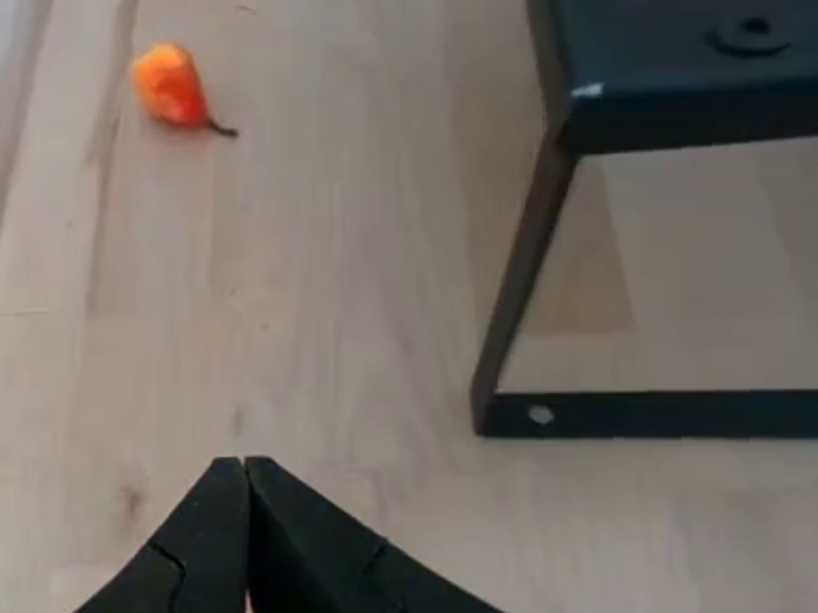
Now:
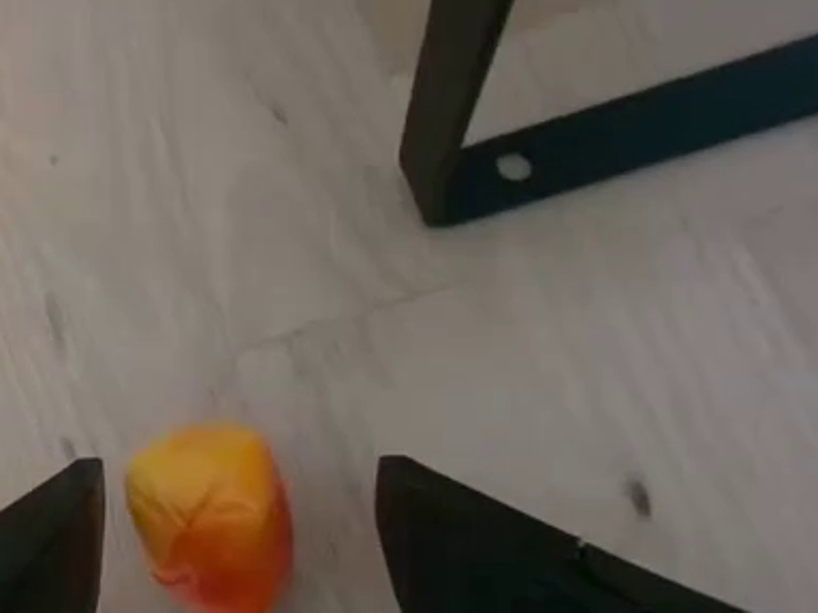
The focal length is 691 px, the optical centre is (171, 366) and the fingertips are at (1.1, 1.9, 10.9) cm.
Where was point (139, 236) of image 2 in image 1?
[302, 388]
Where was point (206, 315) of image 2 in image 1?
[327, 444]
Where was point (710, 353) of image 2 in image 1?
[634, 564]
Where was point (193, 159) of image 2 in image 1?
[347, 354]
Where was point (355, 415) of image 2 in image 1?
[399, 530]
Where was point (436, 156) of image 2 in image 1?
[485, 391]
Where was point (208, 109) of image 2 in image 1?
[364, 328]
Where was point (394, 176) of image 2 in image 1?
[465, 400]
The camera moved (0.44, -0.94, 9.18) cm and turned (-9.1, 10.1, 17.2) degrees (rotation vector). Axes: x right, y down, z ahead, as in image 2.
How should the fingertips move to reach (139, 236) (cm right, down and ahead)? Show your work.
Same point in image 1: (302, 388)
Lens distortion: small
With the camera's turn undone = (302, 388) rotated by (9.1, -10.1, -17.2) degrees = (165, 258)
Parallax in x = 165 - 139 = 26 px
Pixels from centre = 165 - 171 = -6 px
Depth = (focal length · move right - pixels from centre · move ahead) / parallax = (691 · 0.44 - (-6) · 9.18) / 26 = (304.04 - (-55.08)) / 26 = 359.12 / 26 = 13.8 cm
Right of the camera = (x - centre x) · depth / focal length = (139 - 171) · 13.8 / 691 = -0.6 cm
Down from the camera = (y - centre y) · depth / focal length = (236 - 366) · 13.8 / 691 = -2.6 cm
Offset = (right, down, depth) - fingertips = (-0.6, -2.6, 13.8) - (1.1, 1.9, 10.9) = (-1.7, -4.5, 2.9) cm
Between the fingers? no
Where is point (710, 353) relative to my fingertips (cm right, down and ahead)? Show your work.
Same point in image 1: (634, 564)
Lens distortion: small
With the camera's turn undone = (634, 564) rotated by (9.1, -10.1, -17.2) degrees = (487, 327)
Parallax in x = 487 - 710 = -223 px
Pixels from centre = 487 - 171 = 316 px
Depth = (focal length · move right - pixels from centre · move ahead) / parallax = (691 · 0.44 - 316 · 9.18) / (-223) = (304.04 - 2900.88) / (-223) = -2596.84 / (-223) = 11.6 cm
Right of the camera ≈ 9.2 cm
Down from the camera ≈ -0.2 cm
Offset = (right, down, depth) - fingertips = (9.2, -0.2, 11.6) - (1.1, 1.9, 10.9) = (8.1, -2.1, 0.7) cm
Between the fingers? no
